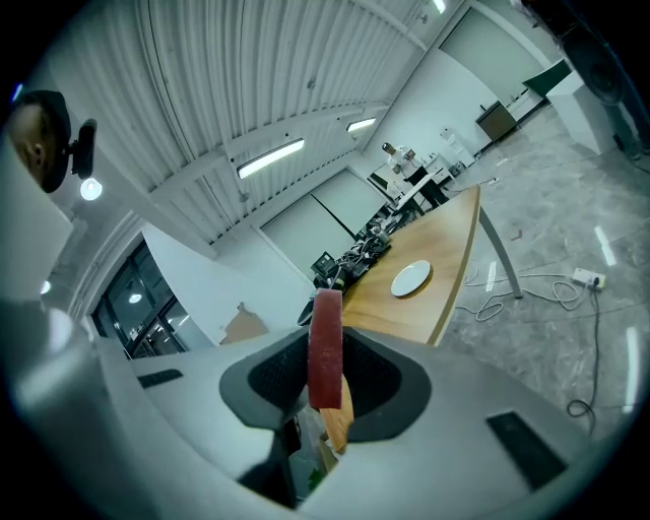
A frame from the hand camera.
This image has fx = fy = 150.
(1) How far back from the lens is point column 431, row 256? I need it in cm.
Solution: about 47.7 centimetres
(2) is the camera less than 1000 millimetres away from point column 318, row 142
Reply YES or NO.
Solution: NO
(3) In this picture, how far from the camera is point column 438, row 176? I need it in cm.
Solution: about 343.0 centimetres
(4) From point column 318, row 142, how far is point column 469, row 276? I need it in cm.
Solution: about 369.7 centimetres
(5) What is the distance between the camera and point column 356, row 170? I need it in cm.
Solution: about 461.4 centimetres
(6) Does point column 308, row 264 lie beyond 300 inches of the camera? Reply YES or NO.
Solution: NO
